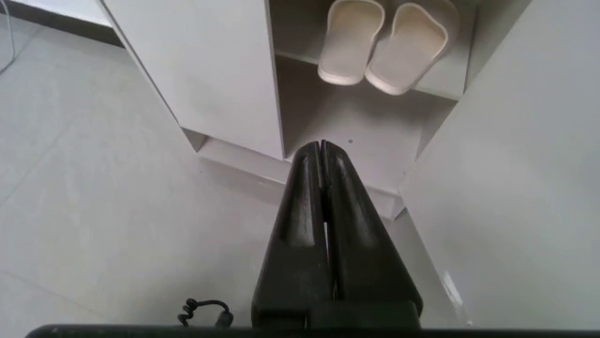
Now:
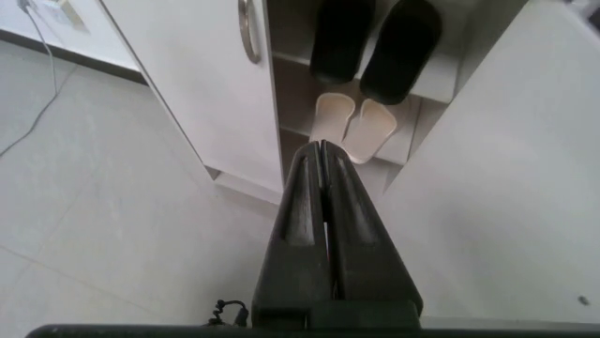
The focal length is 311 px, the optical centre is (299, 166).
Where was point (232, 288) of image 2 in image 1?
[216, 288]
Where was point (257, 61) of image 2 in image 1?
out of view
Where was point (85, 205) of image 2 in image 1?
[37, 185]
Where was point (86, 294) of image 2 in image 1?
[26, 298]
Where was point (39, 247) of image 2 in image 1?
out of view
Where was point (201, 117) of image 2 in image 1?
[159, 27]
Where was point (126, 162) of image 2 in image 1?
[91, 135]
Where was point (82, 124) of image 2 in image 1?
[43, 92]
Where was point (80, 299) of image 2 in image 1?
[17, 304]
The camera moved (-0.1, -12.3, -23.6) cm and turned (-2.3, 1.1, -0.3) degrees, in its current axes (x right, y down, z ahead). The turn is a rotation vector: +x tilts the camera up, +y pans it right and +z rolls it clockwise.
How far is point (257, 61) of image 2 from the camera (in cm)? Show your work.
Match in image 1: out of view, so can't triangulate
Depth by eye: about 45.9 cm
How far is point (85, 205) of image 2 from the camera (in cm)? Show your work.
Match in image 1: (37, 185)
Lens distortion: small
Without the rotation = (37, 185) rotated by (2.3, -1.1, 0.3) degrees = (27, 171)
Disparity in x = 27 - 85 = -58 px
Pixels from centre = 27 - 299 = -272 px
Depth = (focal length * move right - pixels from centre * move ahead) / disparity = (311 * (-0.1) - (-272) * (-23.6)) / (-58) = (-31.1 - 6419.2) / (-58) = -6450.3 / (-58) = 111.2 cm
